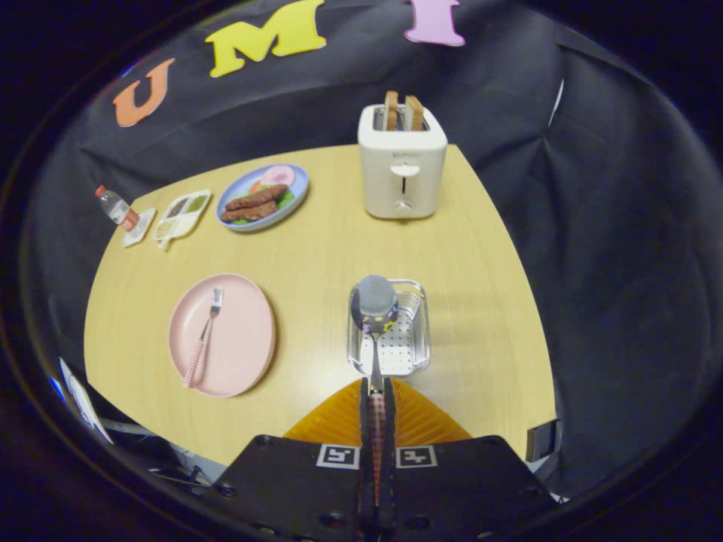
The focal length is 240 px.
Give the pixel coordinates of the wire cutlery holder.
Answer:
[391, 354]

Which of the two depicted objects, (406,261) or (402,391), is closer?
(402,391)

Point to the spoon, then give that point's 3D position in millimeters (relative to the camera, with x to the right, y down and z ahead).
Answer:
[374,316], at (9, 36, 165)

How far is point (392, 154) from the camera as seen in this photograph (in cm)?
28.0

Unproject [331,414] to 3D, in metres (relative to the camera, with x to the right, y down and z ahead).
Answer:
(-0.016, 0.077, 0.094)

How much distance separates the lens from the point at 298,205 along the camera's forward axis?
1.489 ft

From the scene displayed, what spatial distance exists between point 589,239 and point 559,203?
0.568 ft

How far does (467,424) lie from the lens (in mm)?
212

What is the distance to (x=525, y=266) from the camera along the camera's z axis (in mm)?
830

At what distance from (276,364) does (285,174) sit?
0.435 meters

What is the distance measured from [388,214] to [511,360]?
1.037 ft

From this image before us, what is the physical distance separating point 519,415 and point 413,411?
242 millimetres

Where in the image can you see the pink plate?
[251,339]

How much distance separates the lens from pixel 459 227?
1.284ft

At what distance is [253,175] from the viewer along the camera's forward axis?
48.3 cm

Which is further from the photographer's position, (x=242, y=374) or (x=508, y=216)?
(x=508, y=216)

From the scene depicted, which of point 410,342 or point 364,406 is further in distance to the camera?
point 410,342

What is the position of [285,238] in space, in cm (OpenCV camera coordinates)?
(-13.5, -6.6, 41.0)

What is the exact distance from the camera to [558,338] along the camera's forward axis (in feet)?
2.142

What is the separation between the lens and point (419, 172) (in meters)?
0.301
